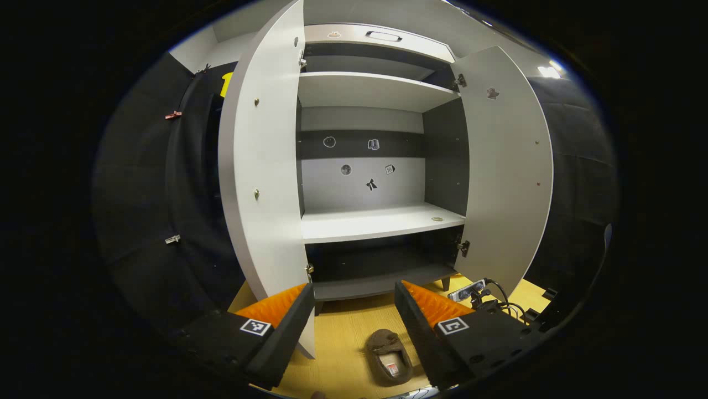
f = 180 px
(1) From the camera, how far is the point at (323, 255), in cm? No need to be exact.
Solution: It's 62 centimeters away.
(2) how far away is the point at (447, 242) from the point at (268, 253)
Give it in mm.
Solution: Roughly 567 millimeters.
